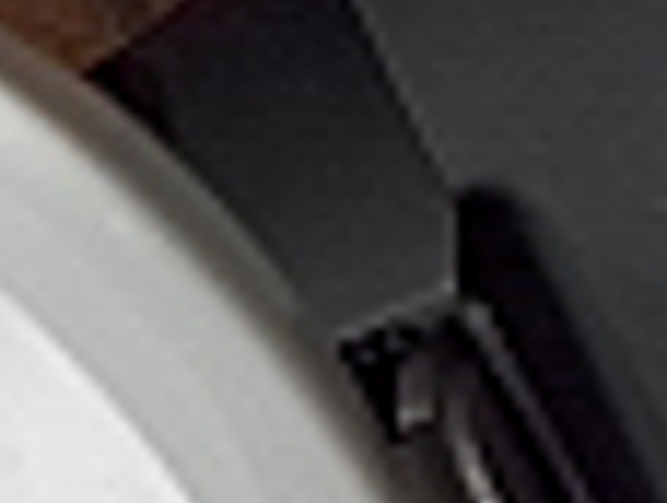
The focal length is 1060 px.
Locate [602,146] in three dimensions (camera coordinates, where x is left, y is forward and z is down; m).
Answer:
(-0.114, 0.491, -0.047)

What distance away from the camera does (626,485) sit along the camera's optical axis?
1.570ft

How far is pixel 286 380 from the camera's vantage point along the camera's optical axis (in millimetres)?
106

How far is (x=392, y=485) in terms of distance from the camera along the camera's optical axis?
0.358ft

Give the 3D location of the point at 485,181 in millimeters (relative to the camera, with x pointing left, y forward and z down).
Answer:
(-68, 512, -33)

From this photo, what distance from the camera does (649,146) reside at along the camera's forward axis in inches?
19.01

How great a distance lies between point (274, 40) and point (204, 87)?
0.06 m

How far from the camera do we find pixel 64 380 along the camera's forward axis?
15.4cm

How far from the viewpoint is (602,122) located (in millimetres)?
490

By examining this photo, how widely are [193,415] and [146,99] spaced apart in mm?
574

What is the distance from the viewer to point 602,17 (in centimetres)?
48.7

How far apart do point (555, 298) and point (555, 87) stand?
94 mm

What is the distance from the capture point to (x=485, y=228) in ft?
1.67

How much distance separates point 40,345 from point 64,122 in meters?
0.06

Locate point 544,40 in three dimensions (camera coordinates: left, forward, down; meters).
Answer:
(-0.092, 0.497, -0.095)

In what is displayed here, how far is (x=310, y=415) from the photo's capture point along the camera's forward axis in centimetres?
10.6

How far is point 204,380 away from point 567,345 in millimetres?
399

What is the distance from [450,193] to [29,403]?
380 mm
